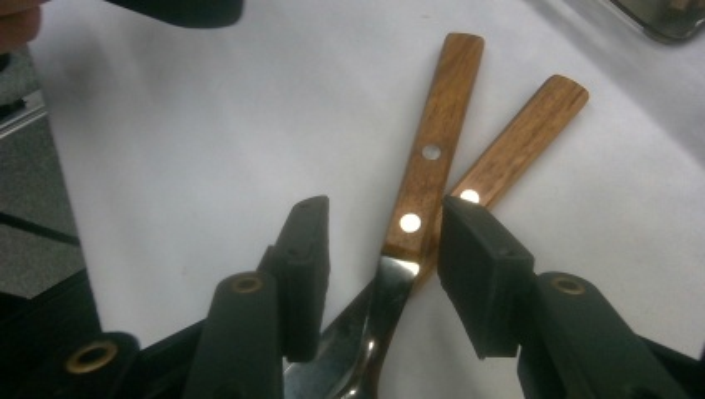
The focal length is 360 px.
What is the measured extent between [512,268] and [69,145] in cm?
18.4

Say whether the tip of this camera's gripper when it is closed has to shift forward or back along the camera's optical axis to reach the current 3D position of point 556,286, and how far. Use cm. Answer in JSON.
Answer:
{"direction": "back", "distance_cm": 4.6}

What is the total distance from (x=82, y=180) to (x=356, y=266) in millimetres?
123

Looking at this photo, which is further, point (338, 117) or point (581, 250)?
point (338, 117)

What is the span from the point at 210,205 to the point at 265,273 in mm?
82

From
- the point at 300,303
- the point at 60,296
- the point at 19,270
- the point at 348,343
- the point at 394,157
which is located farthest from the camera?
the point at 19,270

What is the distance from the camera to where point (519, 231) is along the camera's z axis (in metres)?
0.12

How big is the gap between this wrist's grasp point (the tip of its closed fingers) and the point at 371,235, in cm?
1.9

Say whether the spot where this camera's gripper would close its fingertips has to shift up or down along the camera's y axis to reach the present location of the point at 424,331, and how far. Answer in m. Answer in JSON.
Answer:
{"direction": "down", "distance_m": 0.037}

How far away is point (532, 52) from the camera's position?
14.9 cm

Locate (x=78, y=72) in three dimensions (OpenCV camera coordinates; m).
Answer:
(-0.131, -0.061, 0.172)

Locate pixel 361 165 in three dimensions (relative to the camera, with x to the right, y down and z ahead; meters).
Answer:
(0.004, -0.013, 0.140)

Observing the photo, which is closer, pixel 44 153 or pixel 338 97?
pixel 338 97

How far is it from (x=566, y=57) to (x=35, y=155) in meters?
1.21

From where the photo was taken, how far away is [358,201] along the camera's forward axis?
0.14 meters

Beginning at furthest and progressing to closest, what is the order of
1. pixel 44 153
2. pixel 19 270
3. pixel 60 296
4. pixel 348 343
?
pixel 44 153 > pixel 19 270 > pixel 60 296 > pixel 348 343

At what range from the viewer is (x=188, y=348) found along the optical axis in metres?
0.06

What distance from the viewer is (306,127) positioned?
14.9 cm

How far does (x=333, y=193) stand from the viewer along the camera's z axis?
138mm

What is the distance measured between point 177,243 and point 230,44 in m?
0.10

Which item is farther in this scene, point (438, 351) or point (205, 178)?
point (205, 178)

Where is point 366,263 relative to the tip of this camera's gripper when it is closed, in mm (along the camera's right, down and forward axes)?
(-4, 16, 15)

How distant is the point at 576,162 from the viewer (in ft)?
0.43

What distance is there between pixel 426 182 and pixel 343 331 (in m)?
0.06

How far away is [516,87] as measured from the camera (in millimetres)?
144

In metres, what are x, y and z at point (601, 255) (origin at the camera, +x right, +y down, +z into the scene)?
(0.083, 0.019, 0.120)

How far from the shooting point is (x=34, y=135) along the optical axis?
0.95 meters
